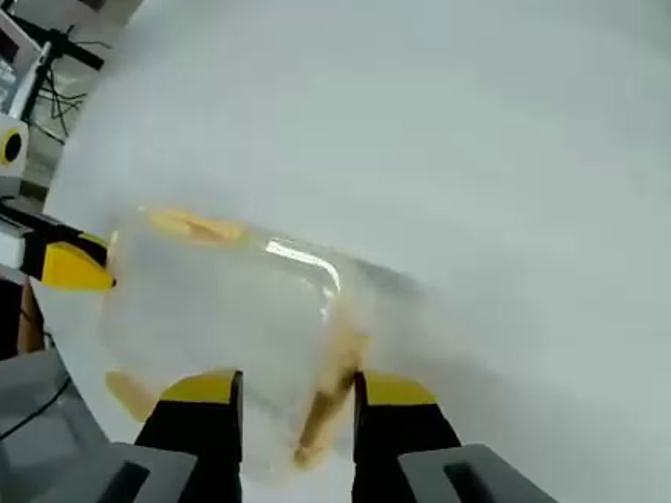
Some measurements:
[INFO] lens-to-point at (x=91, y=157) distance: 0.40 metres.
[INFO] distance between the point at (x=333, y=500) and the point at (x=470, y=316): 0.14 metres.
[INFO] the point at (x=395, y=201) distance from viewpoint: 0.19 metres.
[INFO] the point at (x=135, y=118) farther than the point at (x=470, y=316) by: 0.19 metres.
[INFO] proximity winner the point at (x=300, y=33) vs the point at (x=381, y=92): The point at (x=381, y=92).
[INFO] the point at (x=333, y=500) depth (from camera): 0.17 metres.
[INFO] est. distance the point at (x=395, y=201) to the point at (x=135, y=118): 0.37 metres.
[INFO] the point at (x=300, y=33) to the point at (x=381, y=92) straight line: 0.11 metres.
